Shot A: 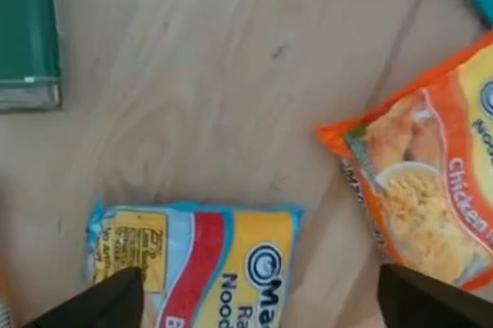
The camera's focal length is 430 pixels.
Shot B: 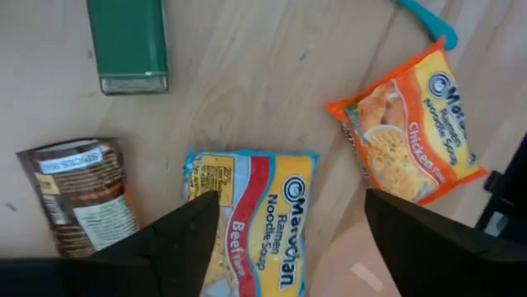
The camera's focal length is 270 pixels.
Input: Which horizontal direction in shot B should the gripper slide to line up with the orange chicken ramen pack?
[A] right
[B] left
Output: [A]
